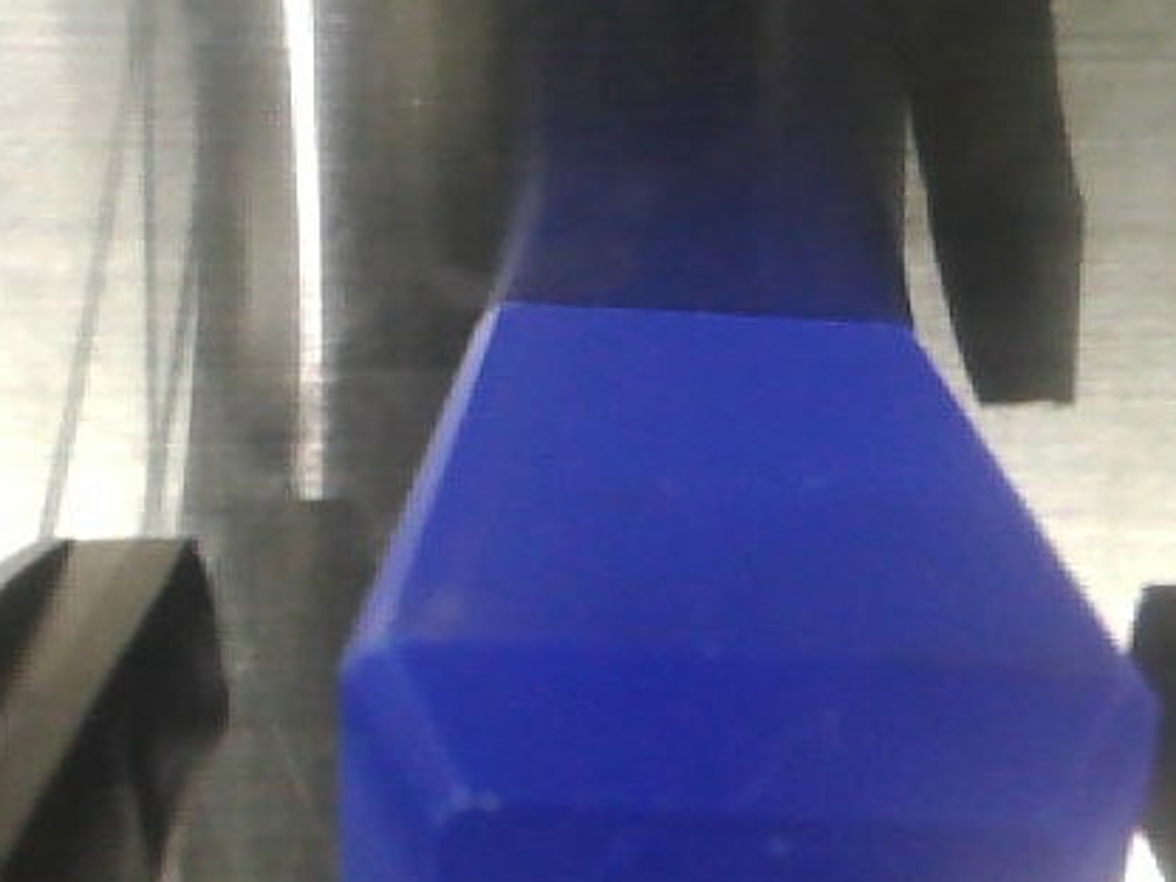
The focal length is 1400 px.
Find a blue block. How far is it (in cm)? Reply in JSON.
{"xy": [744, 730], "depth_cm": 7.4}
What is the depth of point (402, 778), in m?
0.073
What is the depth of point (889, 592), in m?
0.085
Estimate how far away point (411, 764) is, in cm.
7.2
